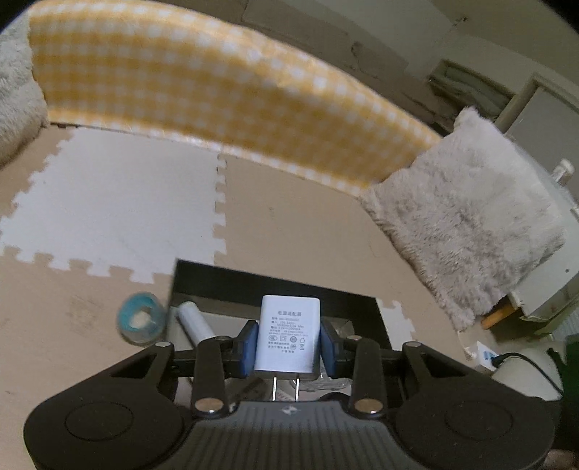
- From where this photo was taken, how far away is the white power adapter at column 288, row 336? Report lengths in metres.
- 0.133 metres
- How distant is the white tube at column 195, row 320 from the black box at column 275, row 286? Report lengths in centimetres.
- 7.5 centimetres
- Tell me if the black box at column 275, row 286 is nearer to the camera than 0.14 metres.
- No
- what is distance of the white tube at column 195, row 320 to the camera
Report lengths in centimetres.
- 21.6 centimetres
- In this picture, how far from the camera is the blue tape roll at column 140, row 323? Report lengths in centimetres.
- 21.1 centimetres
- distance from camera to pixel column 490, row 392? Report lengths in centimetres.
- 5.4 centimetres
